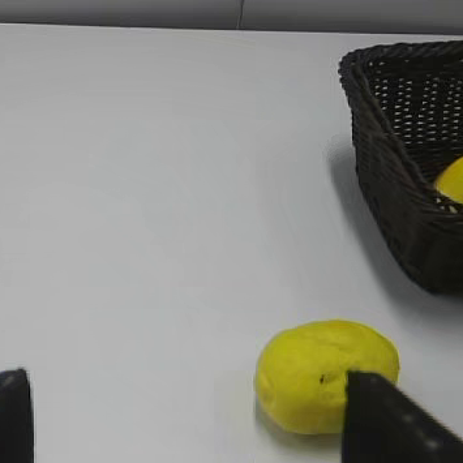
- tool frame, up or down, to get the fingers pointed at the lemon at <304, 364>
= down
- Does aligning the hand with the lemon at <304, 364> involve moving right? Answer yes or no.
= Yes
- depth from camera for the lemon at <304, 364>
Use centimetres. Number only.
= 35.3
